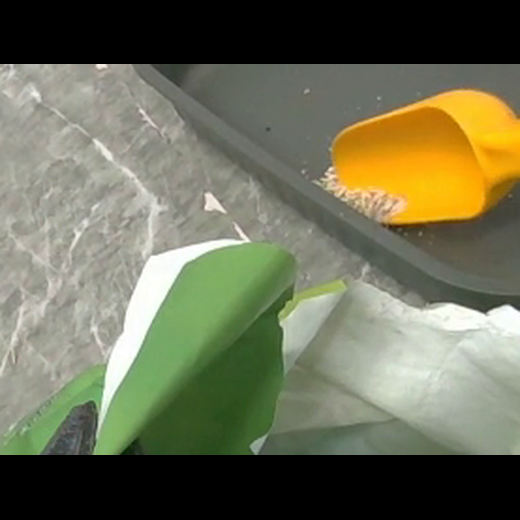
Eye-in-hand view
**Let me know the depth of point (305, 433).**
0.213 m

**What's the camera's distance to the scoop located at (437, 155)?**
0.380 m

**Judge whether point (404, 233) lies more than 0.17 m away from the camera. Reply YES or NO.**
YES

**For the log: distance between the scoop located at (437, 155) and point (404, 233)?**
0.066 m

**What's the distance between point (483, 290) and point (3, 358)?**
0.285 m

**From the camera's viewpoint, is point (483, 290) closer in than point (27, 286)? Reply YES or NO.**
YES

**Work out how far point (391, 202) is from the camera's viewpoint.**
0.420 m

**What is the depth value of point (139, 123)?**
0.548 m

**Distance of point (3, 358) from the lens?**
0.447 m

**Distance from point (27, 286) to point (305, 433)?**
0.316 m

